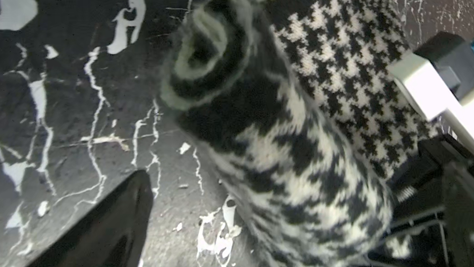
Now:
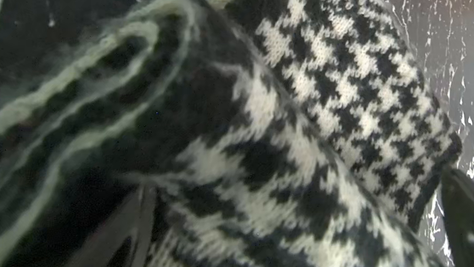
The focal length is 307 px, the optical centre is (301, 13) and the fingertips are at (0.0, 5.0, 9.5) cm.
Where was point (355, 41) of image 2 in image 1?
[376, 28]
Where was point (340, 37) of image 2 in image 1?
[367, 21]
